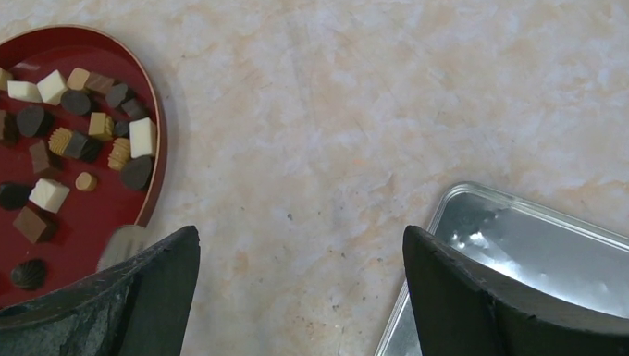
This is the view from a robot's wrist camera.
### Is it the case that the spot at pixel x=216, y=186 is closer to the camera than the spot at pixel x=547, y=164? Reply YES or NO.
NO

### Is it the case that the spot at pixel x=160, y=90 is closer to the camera than the spot at pixel x=578, y=28? Reply YES or NO.
NO

### Is it the case that the spot at pixel x=445, y=178 is closer to the camera than the spot at pixel x=174, y=147? Reply YES or NO.
YES

### Depth reading at the spot at pixel x=361, y=101? No need to be exact. Use a full sentence.
The camera sees the spot at pixel x=361, y=101 at a depth of 36 cm.

### What is the true 3D distance from the spot at pixel x=174, y=147 to the spot at pixel x=578, y=28? No need to be exact. Use a full sentence.
The Euclidean distance from the spot at pixel x=174, y=147 to the spot at pixel x=578, y=28 measures 37 cm.

